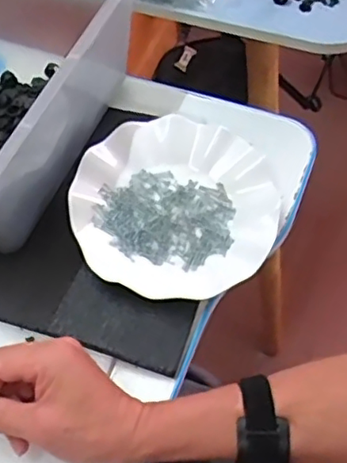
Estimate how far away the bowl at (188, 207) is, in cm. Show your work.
Endpoints: (68, 207), (281, 207)
True size ≈ 19.3 cm
Apparent size = 281 - 68 = 213 px
Focal length ≈ 610 px
Depth = focal length * true size / apparent size = 610 * 19.3 / 213 = 55.3 cm
